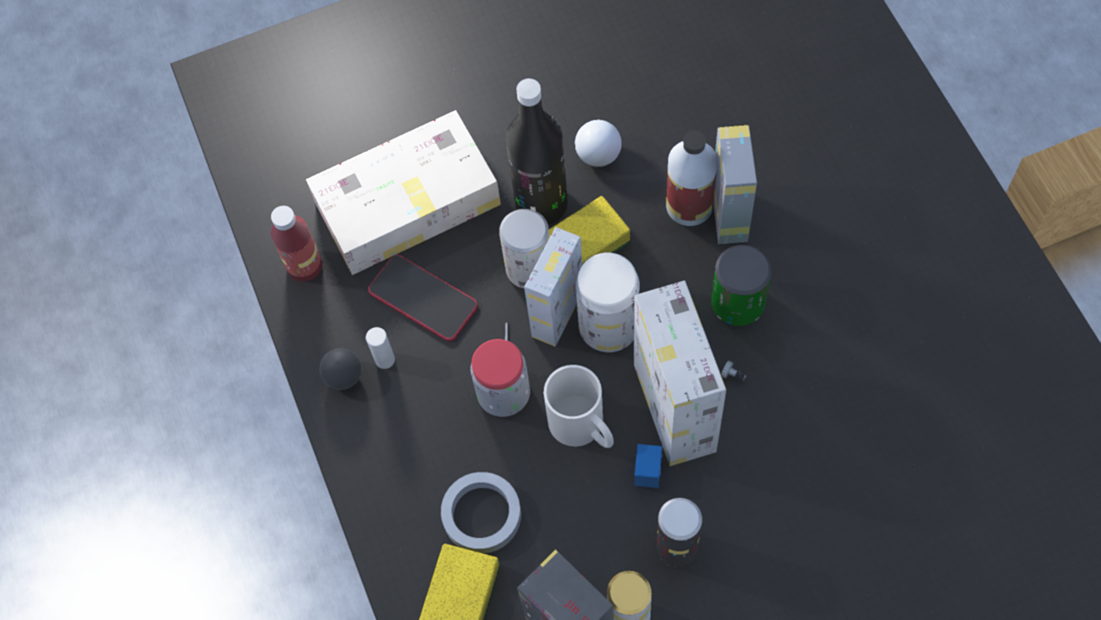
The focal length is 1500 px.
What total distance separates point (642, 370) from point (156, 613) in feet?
4.105

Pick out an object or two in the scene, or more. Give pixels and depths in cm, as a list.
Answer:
- mug (576, 400): 203.1 cm
- box (404, 192): 210.4 cm

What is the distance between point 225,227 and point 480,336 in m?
1.185

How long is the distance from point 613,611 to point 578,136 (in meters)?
0.711

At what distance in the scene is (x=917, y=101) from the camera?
220.4 cm

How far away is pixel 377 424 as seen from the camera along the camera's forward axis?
80.11 inches

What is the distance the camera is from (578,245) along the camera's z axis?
1.964 m

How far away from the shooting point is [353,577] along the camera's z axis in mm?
2776

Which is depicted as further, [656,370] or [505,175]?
[505,175]

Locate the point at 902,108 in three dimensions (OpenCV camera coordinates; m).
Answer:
(0.518, -0.296, 2.200)

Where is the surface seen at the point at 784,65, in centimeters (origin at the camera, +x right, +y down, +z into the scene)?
(35.1, -36.6, 224.1)

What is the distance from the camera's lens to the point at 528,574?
193.8 cm

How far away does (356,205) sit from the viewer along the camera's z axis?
209.9 centimetres

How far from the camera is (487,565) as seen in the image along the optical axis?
1.914m

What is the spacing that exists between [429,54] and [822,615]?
1.015m

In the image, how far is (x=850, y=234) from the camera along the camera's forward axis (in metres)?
2.119

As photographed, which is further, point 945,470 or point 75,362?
point 75,362
